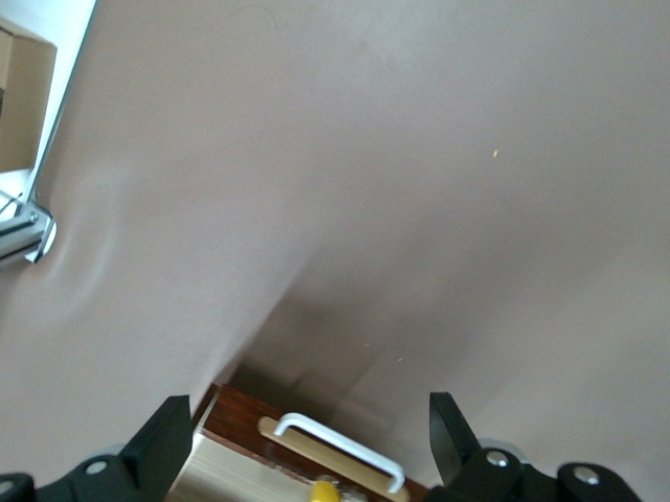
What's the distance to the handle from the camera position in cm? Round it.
47
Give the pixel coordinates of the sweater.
sweater not found
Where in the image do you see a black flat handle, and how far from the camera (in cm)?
not in this picture
